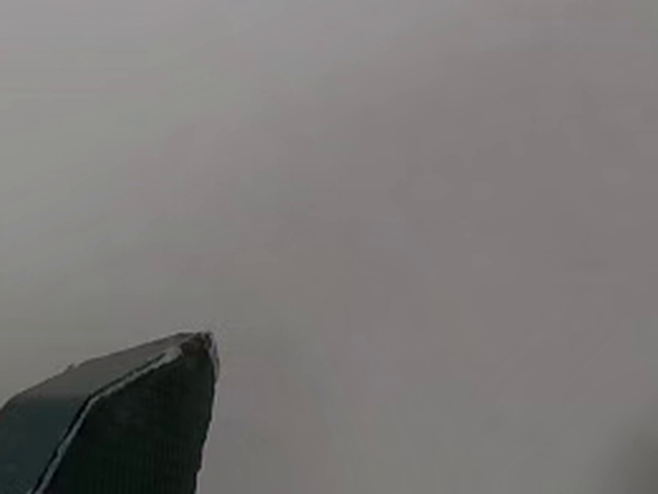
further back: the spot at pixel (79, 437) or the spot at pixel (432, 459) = spot at pixel (432, 459)
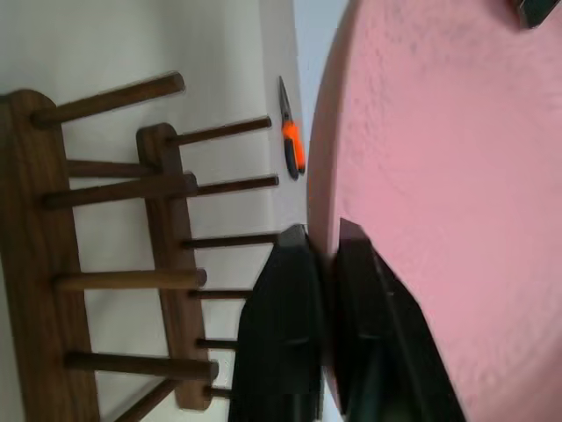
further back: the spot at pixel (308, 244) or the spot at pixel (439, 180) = spot at pixel (439, 180)
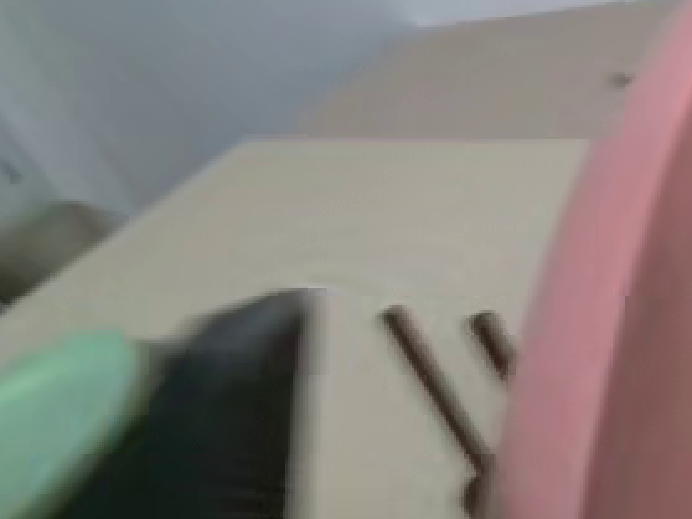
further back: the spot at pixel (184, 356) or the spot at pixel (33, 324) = spot at pixel (33, 324)
